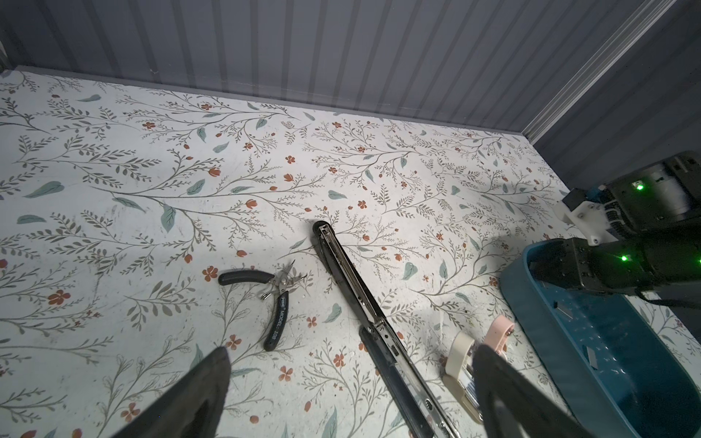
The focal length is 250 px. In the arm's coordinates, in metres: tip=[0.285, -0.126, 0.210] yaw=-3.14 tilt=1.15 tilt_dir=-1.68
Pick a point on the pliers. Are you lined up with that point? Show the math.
Pliers: at (283, 281)
Where the gripper would land if it went straight down: (297, 402)
Error right in the image ~ -0.031 m
Error up in the image ~ 0.109 m
Image right, in the arm's axes = (cos(yaw), sin(yaw)) = (cos(-3.14), sin(-3.14)) = (-1.000, -0.002)
Image up, in the arm's axes = (-sin(yaw), cos(yaw)) = (0.002, -1.000)
Move = error right * image right + error up * image up = -0.031 * (-1.000, -0.002) + 0.109 * (0.002, -1.000) = (0.031, -0.109) m
Goal = tip + move = (0.285, -0.126) + (0.031, -0.109) = (0.316, -0.235) m
Length of the move = sqrt(0.031**2 + (-0.109)**2) = 0.113 m
Lined up (within 0.02 m)? 0.113 >= 0.02, so no
